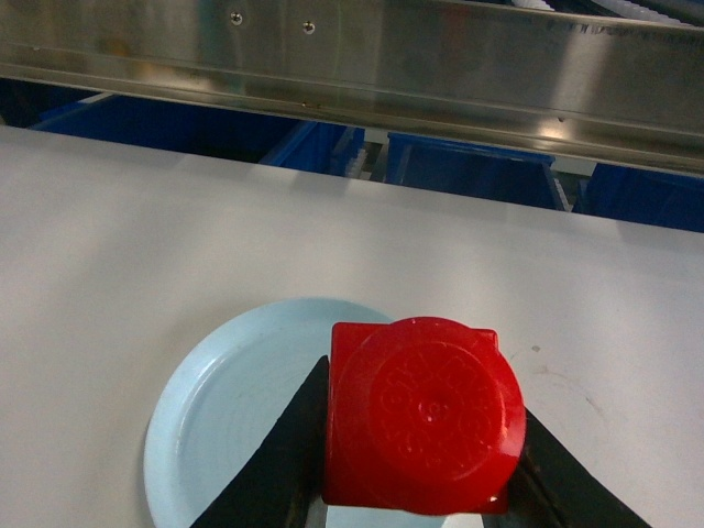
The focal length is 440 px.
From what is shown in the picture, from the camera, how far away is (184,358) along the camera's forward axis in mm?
304

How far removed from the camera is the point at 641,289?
37.1cm

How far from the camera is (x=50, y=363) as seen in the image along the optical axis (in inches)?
11.67

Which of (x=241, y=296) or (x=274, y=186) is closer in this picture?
(x=241, y=296)

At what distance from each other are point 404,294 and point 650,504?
8.03 inches

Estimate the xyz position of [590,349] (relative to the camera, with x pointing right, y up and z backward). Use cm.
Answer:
(17.0, -5.7, -32.7)

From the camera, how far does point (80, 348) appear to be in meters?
0.306

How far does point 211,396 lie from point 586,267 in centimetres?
32.4

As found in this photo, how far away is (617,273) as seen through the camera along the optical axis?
1.258 feet

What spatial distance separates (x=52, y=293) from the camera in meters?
0.339

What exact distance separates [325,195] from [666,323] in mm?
316

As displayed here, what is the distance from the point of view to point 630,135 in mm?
339

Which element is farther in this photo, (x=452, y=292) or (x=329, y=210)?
(x=329, y=210)

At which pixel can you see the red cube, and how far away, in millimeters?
[424, 411], 64 millimeters

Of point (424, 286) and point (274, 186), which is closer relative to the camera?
point (424, 286)

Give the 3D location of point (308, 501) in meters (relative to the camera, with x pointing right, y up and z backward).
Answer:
(-0.009, -0.037, -0.070)

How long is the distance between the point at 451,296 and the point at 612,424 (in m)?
0.140

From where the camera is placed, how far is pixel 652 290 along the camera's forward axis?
14.59 inches
